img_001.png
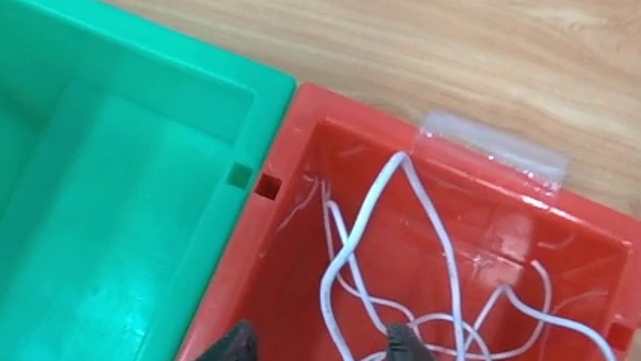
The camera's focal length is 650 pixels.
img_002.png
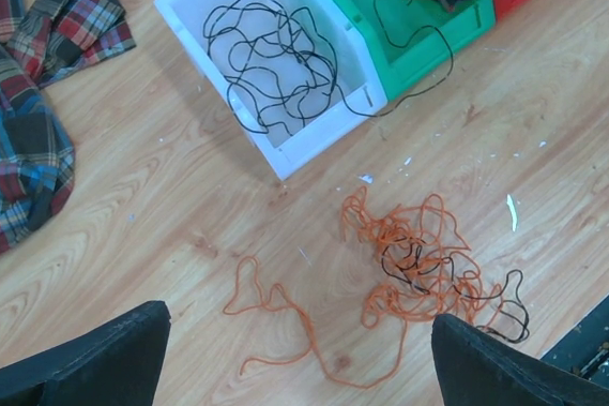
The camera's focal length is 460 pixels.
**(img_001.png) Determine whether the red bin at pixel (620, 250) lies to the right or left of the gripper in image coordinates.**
Right

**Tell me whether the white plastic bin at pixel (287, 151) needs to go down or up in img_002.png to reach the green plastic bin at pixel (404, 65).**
Up

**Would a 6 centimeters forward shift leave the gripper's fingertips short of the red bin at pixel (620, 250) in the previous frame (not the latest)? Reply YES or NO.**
NO

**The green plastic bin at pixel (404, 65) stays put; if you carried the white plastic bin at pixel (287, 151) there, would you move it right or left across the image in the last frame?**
Right

